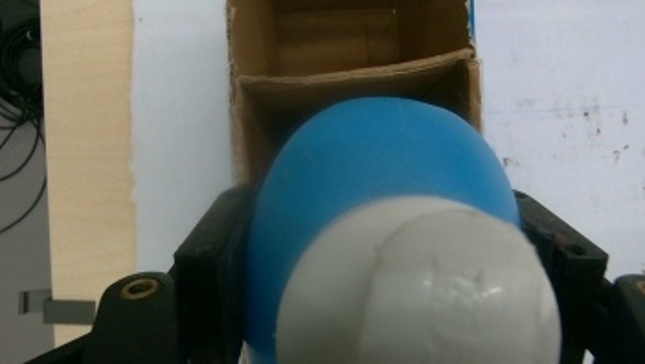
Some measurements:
Find the depth of the spot at <48, 68>.
0.356 m
Quick one: depth of the spot at <43, 140>?
1.048 m
Report the point-to-point distance between the spot at <131, 166> and the bottle at <373, 175>.
0.317 m
does the pale grey cap at <419, 304> sit further than 0.08 m away from the lens
Return a boolean.
false
What is the depth value of the bottle at <373, 175>?
0.073 m
